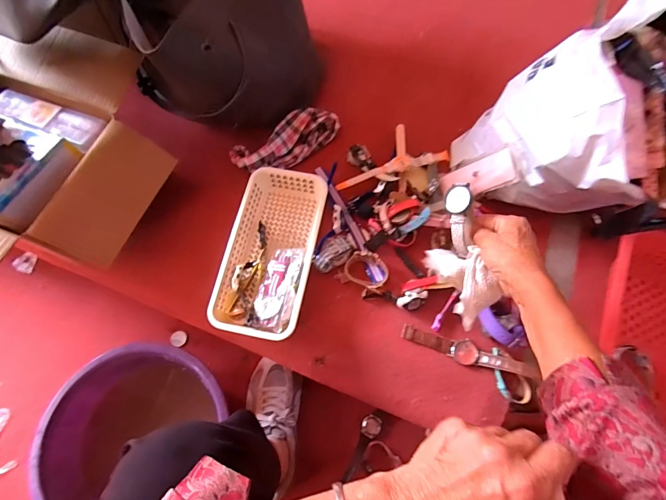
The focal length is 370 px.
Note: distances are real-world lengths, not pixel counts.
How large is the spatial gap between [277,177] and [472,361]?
423 mm

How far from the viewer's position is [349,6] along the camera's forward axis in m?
0.85

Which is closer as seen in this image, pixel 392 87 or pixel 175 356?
pixel 175 356

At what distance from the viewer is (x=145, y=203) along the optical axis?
1.953 ft

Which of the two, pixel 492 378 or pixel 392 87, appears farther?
pixel 392 87

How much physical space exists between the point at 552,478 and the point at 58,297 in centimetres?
92.0

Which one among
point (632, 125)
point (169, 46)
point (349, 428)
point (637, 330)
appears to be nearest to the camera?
point (632, 125)

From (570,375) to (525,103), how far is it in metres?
0.38

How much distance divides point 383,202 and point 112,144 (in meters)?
0.43

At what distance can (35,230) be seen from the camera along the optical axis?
1.671 ft

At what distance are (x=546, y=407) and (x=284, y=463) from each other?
418 millimetres

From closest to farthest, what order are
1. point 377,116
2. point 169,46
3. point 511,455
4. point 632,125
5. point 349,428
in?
point 511,455, point 632,125, point 169,46, point 349,428, point 377,116

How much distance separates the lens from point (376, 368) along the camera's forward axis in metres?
0.56

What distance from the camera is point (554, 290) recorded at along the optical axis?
34.7cm

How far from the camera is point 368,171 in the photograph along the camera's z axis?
2.107 feet

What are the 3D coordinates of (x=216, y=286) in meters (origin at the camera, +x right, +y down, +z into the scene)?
(-0.173, 0.053, 0.548)

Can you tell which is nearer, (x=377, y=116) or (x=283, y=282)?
(x=283, y=282)

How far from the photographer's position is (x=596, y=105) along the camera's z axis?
418mm

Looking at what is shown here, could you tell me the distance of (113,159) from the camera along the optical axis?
559mm

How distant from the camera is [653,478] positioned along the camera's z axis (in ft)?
0.78

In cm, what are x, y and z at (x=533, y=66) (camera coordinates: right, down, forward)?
(28.6, -26.1, 52.6)

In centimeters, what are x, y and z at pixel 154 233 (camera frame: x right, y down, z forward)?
(-32.1, -3.1, 66.7)

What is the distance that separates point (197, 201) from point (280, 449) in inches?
17.98
